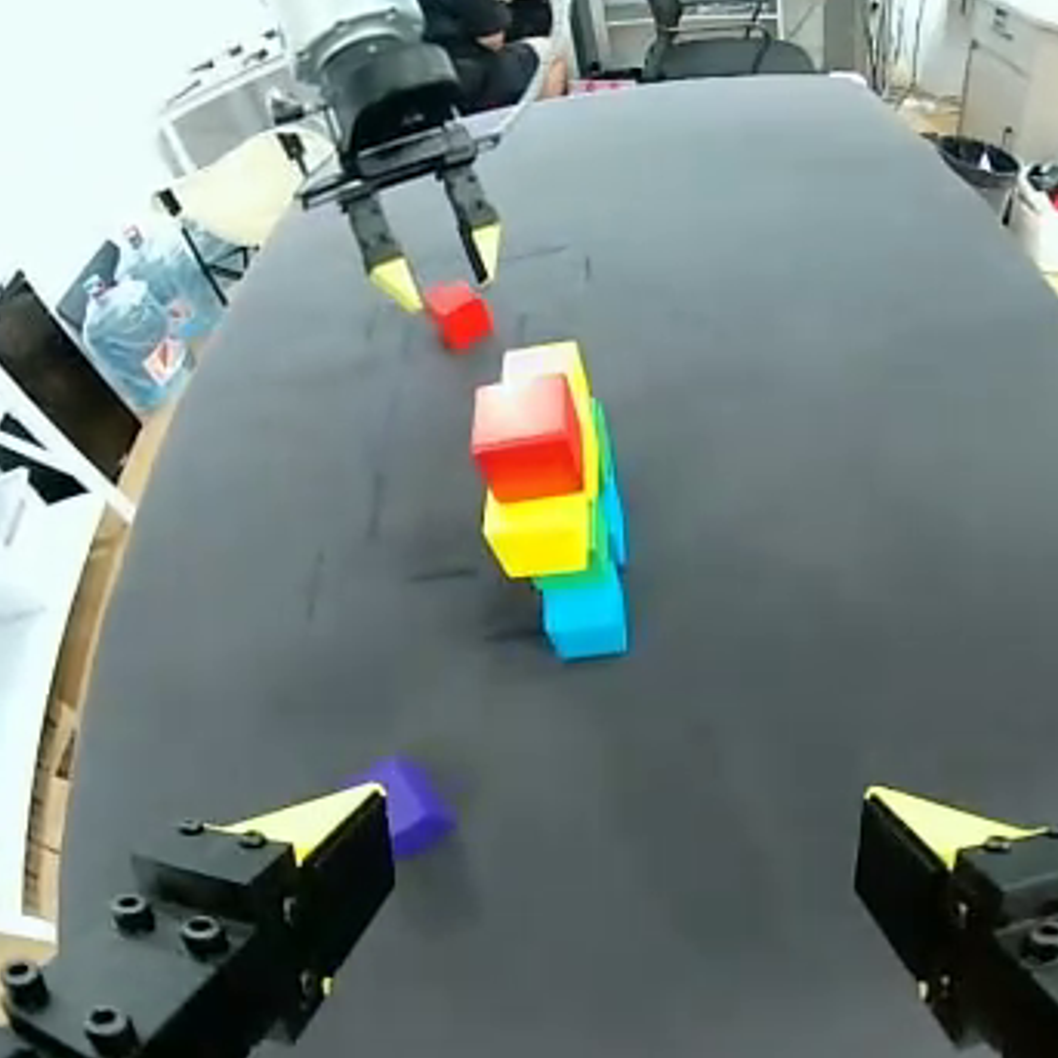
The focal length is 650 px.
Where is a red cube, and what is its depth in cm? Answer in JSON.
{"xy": [525, 445], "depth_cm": 19.8}
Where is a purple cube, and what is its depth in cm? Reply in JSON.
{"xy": [417, 815], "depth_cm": 22.9}
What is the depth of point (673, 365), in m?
0.367
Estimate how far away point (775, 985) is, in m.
0.205
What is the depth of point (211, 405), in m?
0.422
